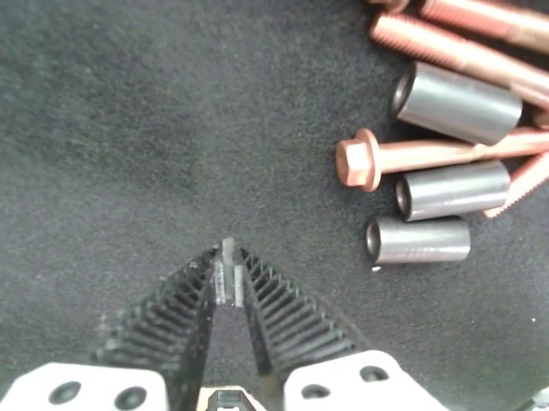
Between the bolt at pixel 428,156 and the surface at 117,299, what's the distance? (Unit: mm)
126 millimetres or so.
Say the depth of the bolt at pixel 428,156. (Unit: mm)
Around 122 millimetres.
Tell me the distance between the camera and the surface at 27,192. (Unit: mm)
It's about 134 millimetres away.
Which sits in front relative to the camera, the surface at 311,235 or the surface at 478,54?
Closer: the surface at 478,54
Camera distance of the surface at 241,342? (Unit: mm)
I'd say 168 millimetres.
